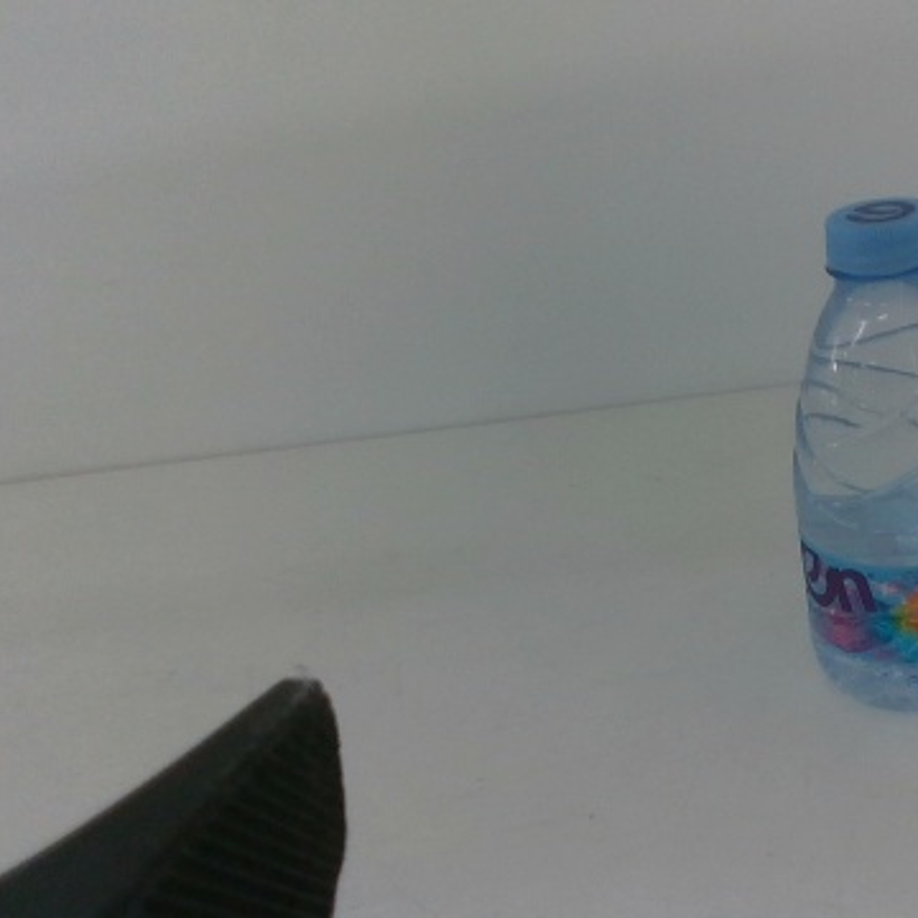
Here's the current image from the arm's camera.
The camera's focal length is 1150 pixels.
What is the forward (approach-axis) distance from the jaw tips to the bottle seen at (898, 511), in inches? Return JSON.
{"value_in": 8.3}
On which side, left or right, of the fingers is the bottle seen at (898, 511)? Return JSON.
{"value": "right"}
